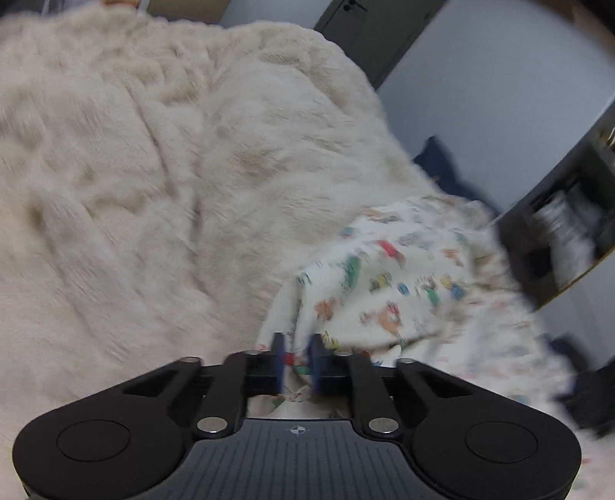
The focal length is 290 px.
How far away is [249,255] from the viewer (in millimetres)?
239

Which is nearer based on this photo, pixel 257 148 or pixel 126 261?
pixel 126 261

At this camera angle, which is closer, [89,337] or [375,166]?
[89,337]

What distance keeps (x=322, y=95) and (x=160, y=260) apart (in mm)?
403

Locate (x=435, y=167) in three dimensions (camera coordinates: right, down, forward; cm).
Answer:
(68.8, -54.1, 126.3)

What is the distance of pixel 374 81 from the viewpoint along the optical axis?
1921 millimetres

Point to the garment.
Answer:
(404, 292)

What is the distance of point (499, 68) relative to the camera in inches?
45.94

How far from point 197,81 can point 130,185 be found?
1.053ft

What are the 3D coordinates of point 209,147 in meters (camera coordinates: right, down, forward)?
(-0.107, -0.155, 0.316)

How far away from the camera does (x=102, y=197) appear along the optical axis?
227 mm

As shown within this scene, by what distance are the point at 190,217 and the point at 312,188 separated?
12.4 centimetres

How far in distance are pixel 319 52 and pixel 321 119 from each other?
1.029ft

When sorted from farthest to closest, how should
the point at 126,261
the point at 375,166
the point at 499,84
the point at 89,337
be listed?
the point at 499,84, the point at 375,166, the point at 126,261, the point at 89,337

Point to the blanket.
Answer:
[154, 173]

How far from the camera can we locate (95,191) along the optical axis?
22.7 cm

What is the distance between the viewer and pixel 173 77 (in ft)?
1.34

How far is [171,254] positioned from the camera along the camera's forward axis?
0.24m

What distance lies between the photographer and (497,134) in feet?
4.38
